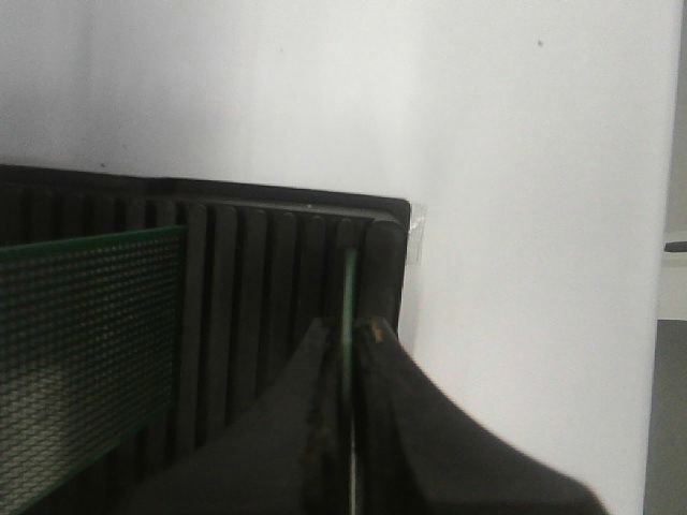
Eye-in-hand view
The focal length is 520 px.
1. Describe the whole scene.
A black slotted rack rests on a plain white surface, with a green panel covered in tiny holes standing at the left. A thin green strip, which looks like another panel seen edge-on, lines up with the rack's slots near the middle. Blurry dark gripper fingers reach in from the bottom.
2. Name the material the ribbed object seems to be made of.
Probably hard plastic
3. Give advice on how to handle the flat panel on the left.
Hold it gently by its edges and slide it straight so it doesn't bend or catch.
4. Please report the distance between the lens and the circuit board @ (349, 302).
16.9 centimetres
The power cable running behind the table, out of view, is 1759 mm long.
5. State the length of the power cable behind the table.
The power cable behind the table is 1759 mm long.
